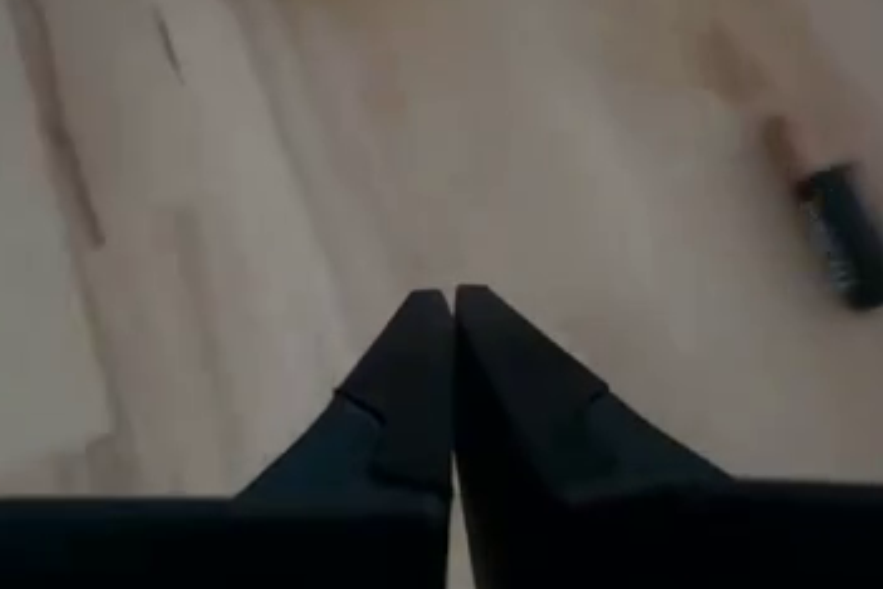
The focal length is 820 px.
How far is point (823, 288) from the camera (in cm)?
18.9
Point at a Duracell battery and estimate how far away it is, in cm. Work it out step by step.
Position in the image: (864, 270)
Opposite edges: (787, 118), (880, 305)
Size in pixels = √((880 − 787)² + (305 − 118)²) = 209 px
Real size ≈ 4.8 cm
Depth = focal length × real size ÷ size in pixels = 820 × 4.8 ÷ 209 = 18.8 cm
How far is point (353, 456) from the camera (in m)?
0.063
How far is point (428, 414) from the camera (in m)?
0.071
